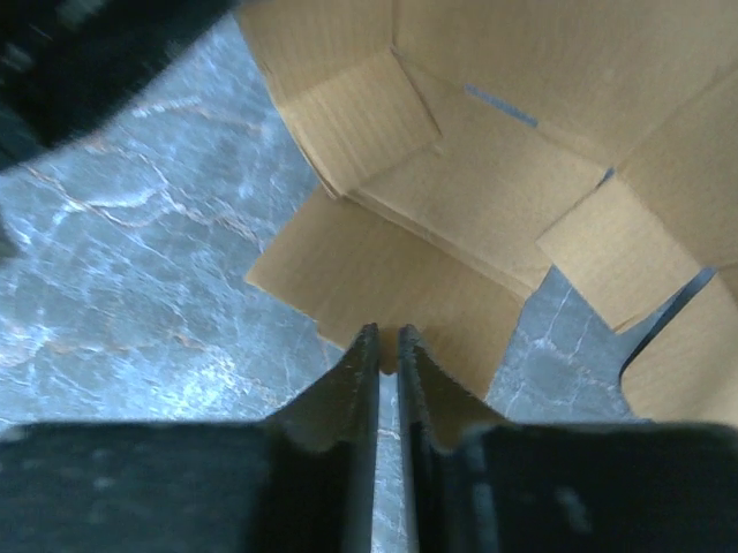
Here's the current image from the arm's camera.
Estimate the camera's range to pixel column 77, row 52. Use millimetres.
Roughly 89 millimetres from the viewpoint.
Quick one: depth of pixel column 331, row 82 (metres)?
The depth is 0.172 metres.
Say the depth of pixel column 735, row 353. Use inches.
Estimated at 6.4 inches.
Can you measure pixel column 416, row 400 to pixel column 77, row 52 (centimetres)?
Just about 8.5 centimetres.
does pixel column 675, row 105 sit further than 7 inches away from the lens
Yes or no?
no
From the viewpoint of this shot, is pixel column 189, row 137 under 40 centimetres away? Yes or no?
yes
